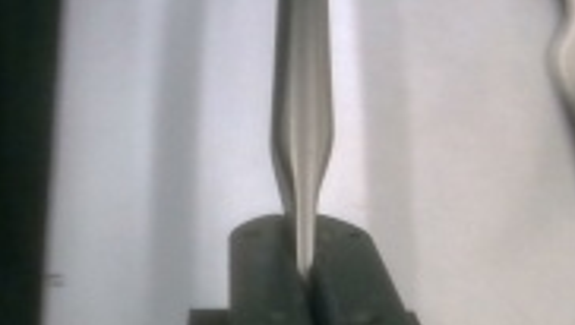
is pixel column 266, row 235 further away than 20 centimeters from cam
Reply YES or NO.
NO
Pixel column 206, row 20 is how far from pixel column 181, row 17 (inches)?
0.2 inches
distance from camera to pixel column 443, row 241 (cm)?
15.7 centimeters
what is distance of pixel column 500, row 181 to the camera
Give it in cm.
16.3 centimeters
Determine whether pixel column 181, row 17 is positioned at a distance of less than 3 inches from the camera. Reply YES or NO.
NO
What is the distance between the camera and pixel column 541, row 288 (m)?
0.157 meters
